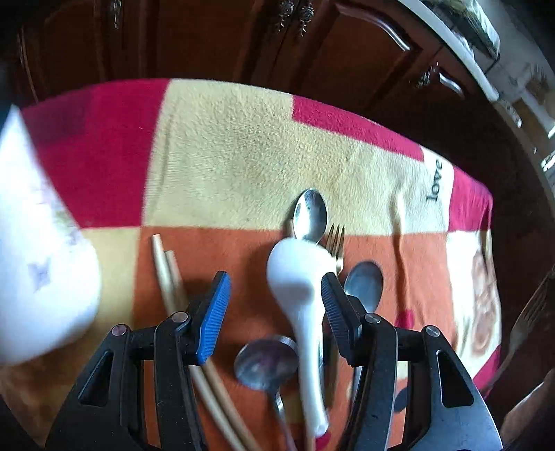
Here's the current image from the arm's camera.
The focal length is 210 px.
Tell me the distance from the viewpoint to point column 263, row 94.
approximately 5.3 in
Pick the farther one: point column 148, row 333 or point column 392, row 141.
point column 392, row 141
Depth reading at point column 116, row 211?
approximately 4.6 in
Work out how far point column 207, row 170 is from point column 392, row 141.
approximately 6.8 in
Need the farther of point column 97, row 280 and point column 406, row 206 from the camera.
point column 406, row 206
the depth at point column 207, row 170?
approximately 5.4 in
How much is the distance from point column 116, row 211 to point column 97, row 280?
approximately 1.9 in
